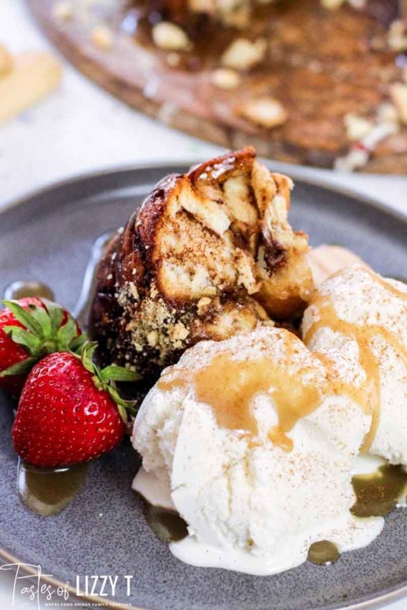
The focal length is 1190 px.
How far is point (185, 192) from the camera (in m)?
0.343
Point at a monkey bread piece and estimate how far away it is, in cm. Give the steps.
Location: (201, 264)
Edges: (102, 346), (290, 186)
Span in pixels = √((290 - 102)² + (346 - 186)²) = 247 px
Real span ≈ 7.3 cm
Distance = focal length · real span / span in pixels = 1190 · 7.3 / 247 = 35.2 cm
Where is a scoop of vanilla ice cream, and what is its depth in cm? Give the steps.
Location: (254, 466)
Edges: (184, 354), (340, 550)
Span in pixels = √((340 - 184)² + (550 - 354)²) = 251 px
Real span ≈ 6.7 cm
Distance = focal length · real span / span in pixels = 1190 · 6.7 / 251 = 31.8 cm
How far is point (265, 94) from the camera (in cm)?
52.4
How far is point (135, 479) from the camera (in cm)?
34.0
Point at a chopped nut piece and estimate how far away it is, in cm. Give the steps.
Location: (264, 112)
Edges: (236, 107), (287, 116)
Span in pixels = √((287 - 236)² + (116 - 107)²) = 52 px
Real span ≈ 2.2 cm
Distance = focal length · real span / span in pixels = 1190 · 2.2 / 52 = 50.3 cm
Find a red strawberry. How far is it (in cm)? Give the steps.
Location: (69, 410)
Edges: (25, 459), (111, 366)
Span in pixels = √((111 - 25)² + (459 - 366)²) = 127 px
Real span ≈ 3.5 cm
Distance = focal length · real span / span in pixels = 1190 · 3.5 / 127 = 32.8 cm
